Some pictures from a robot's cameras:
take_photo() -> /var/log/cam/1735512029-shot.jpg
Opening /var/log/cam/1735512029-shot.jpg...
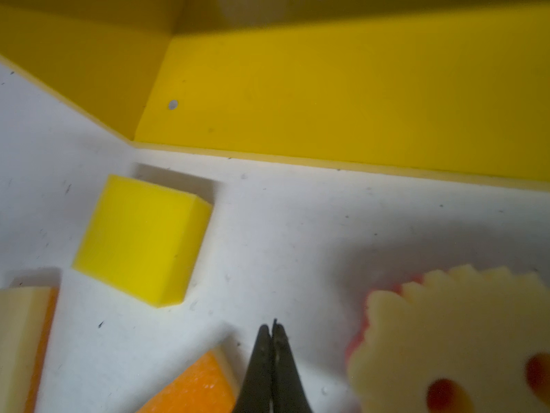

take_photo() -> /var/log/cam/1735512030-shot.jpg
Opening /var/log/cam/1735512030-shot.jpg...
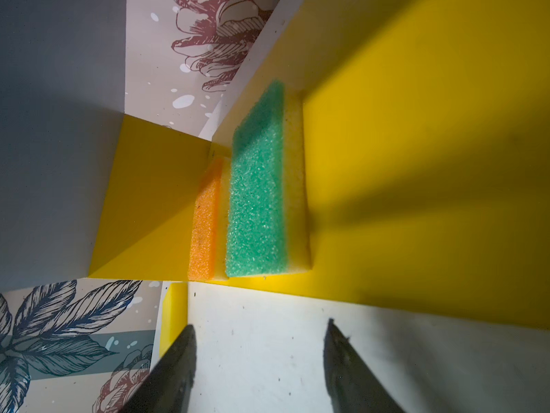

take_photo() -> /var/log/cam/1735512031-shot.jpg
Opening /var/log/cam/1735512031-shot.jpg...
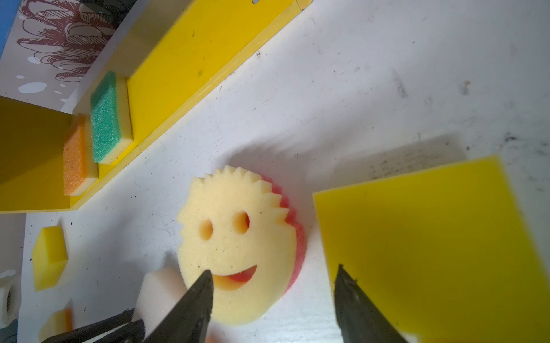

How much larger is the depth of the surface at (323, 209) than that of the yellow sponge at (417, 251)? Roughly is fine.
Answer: 1 in behind.
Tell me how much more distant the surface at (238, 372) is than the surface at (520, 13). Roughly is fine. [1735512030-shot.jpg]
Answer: Close to 5 in.
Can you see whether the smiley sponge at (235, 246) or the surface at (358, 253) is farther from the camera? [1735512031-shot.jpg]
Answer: The smiley sponge at (235, 246) is farther.
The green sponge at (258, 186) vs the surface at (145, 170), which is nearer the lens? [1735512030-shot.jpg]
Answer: The green sponge at (258, 186) is closer.
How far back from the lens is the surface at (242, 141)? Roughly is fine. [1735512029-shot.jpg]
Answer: The depth is 7 in.
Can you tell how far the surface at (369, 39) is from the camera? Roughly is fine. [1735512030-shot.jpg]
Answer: Close to 5 in.
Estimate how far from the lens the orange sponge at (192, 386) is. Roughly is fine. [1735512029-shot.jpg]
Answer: About 5 in from the camera.
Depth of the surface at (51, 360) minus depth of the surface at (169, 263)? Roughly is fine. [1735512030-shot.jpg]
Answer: About 8 in further away.
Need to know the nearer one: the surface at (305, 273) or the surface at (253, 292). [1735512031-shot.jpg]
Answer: Closer: the surface at (253, 292)
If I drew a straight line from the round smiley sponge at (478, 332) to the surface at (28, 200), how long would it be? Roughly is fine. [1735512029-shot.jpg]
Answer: They're about 15 in apart.
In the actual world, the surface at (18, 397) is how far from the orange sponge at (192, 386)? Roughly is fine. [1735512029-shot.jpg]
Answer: I get 6 in.
